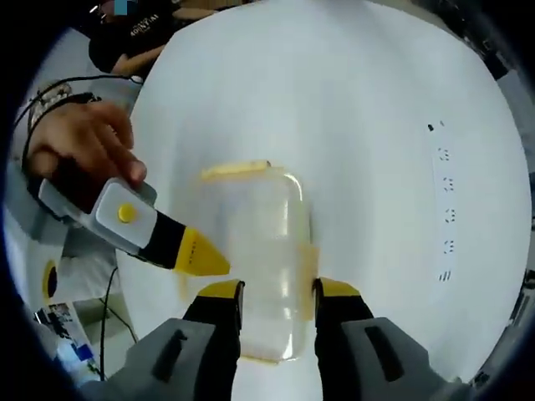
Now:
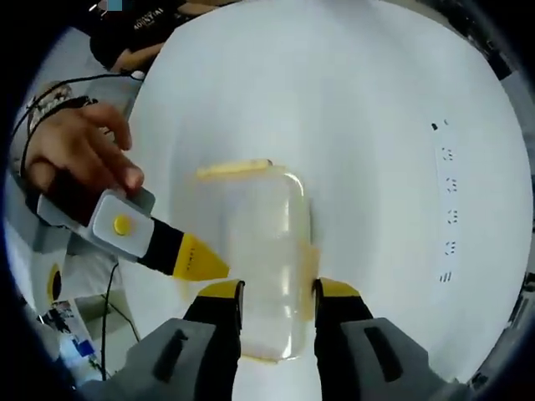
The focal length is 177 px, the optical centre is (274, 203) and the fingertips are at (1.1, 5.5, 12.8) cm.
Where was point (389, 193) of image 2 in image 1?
[383, 194]
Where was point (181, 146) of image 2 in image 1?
[182, 148]
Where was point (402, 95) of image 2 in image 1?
[398, 97]
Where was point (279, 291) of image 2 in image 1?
[279, 292]
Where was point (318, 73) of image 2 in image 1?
[314, 76]
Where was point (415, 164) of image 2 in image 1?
[411, 166]
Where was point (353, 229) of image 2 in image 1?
[347, 230]
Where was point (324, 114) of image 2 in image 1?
[319, 118]
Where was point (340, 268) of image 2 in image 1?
[339, 267]
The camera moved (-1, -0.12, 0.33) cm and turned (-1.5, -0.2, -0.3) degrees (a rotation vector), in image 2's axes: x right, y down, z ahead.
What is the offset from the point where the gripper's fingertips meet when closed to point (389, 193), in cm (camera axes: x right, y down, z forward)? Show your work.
Same point in image 1: (383, 194)
Lens distortion: too large to triangulate
Depth ≈ 16.9 cm
Right of the camera ≈ 12.9 cm
Down from the camera ≈ -1.1 cm
Offset = (right, down, depth) − fingertips = (12.9, -1.1, 16.9) − (1.1, 5.5, 12.8) = (11.8, -6.6, 4.1) cm
Between the fingers? no
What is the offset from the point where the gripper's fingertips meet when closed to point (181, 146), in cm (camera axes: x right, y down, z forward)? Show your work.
Same point in image 1: (182, 148)
Lens distortion: too large to triangulate
Depth ≈ 23.1 cm
Right of the camera ≈ -13.9 cm
Down from the camera ≈ -8.6 cm
Offset = (right, down, depth) − fingertips = (-13.9, -8.6, 23.1) − (1.1, 5.5, 12.8) = (-15.0, -14.1, 10.3) cm
Between the fingers? no
